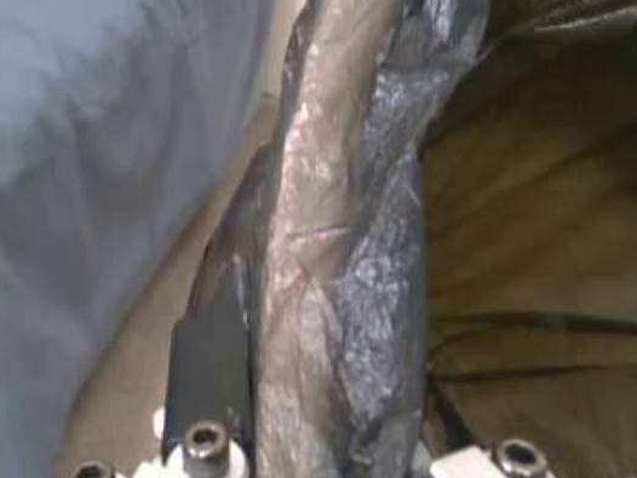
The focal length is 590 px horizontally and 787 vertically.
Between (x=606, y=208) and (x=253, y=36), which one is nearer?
(x=606, y=208)

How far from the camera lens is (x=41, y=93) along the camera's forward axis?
38.7 centimetres

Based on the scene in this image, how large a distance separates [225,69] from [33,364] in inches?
14.71

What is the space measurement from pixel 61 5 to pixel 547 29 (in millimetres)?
396

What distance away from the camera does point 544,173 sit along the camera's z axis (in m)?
0.232

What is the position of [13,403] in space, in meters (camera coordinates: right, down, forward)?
(-0.189, 0.077, 0.339)

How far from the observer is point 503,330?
24.6 cm

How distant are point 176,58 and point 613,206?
1.315ft

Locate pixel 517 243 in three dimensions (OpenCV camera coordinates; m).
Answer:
(0.073, 0.002, 0.240)

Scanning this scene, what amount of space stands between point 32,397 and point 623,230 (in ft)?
1.074

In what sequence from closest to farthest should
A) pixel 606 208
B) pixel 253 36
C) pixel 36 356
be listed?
pixel 606 208
pixel 36 356
pixel 253 36

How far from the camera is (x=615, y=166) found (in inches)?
9.26

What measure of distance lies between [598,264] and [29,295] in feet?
1.038

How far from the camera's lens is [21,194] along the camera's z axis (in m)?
0.357

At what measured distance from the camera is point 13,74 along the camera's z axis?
38.2 centimetres

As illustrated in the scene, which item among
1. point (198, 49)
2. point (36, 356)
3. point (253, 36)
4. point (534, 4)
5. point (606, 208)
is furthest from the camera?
point (253, 36)

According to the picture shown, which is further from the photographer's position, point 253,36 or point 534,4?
point 253,36

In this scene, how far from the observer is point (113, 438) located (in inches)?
22.07

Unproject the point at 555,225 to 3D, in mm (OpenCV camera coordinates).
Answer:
(86, -3, 240)

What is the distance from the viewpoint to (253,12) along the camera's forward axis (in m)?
0.736

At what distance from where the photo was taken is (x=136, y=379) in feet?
2.009

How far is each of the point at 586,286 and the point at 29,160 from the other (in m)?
0.317
